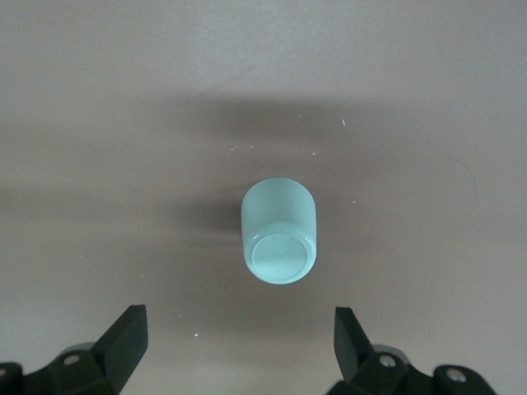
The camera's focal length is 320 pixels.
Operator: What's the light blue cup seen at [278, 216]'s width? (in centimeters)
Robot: approximately 6.1 cm
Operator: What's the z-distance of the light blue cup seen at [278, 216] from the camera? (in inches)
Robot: approximately 10.0 in
